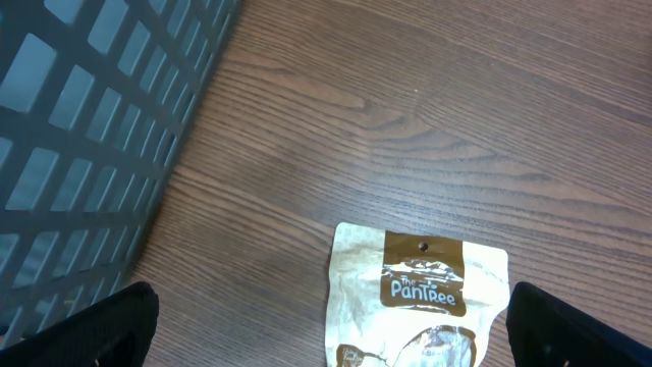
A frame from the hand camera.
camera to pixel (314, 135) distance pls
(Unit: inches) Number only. 12.2
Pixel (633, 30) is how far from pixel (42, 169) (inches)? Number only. 19.5
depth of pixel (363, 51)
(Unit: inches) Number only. 12.7
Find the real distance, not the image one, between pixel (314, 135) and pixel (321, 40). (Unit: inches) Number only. 3.8
